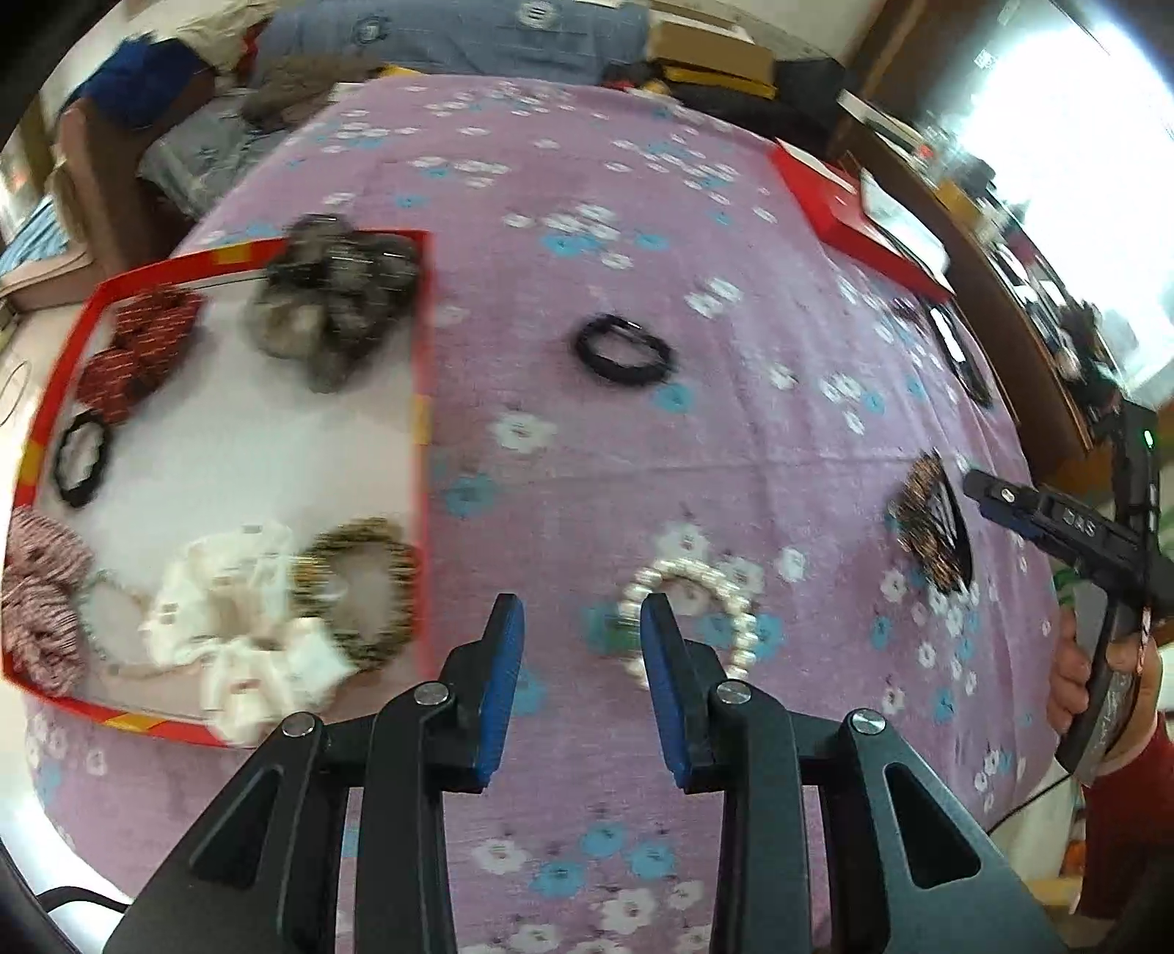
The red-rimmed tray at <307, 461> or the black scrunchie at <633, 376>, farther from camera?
the black scrunchie

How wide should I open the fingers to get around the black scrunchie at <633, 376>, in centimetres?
5.7 centimetres

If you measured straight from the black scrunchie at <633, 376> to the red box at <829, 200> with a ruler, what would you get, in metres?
0.411 metres

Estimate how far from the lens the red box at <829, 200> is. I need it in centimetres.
39.3 centimetres

